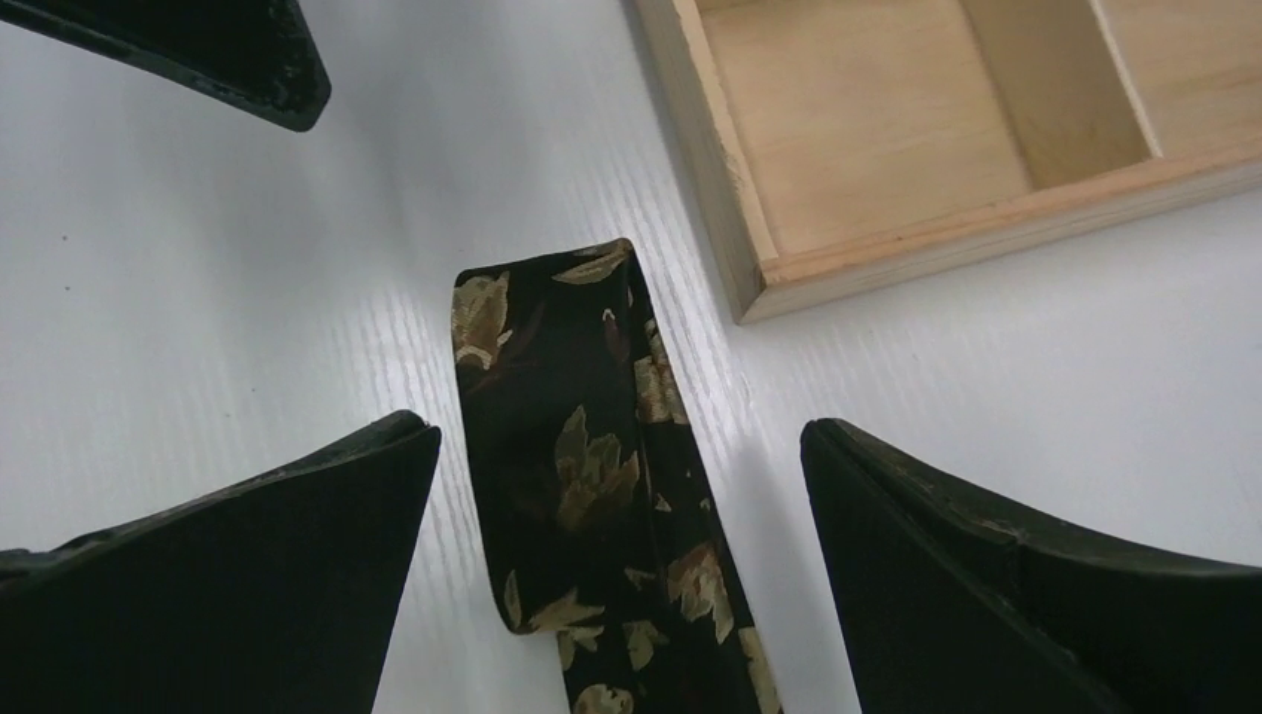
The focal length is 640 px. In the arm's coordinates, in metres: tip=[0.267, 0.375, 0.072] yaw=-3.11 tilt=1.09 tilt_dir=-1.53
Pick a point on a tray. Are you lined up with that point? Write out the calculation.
Tray: at (921, 134)
Spot straight below the gripper: (615, 432)
Gap right in the picture ≈ 0.101 m
Gap up in the picture ≈ 0.107 m
Picture right, in the arm's axes = (cos(yaw), sin(yaw)) = (cos(-3.11), sin(-3.11)) = (-1.000, -0.032)
Picture up, in the arm's axes = (-sin(yaw), cos(yaw)) = (0.032, -1.000)
Move = gap right × picture right + gap up × picture up = 0.101 × (-1.000, -0.032) + 0.107 × (0.032, -1.000) = (-0.098, -0.110) m
Target = tip + move = (0.267, 0.375) + (-0.098, -0.110) = (0.169, 0.265) m
Distance to move = √((-0.098)² + (-0.110)²) = 0.147 m
Lined up (within 0.02 m)? 0.147 ≥ 0.02, so no
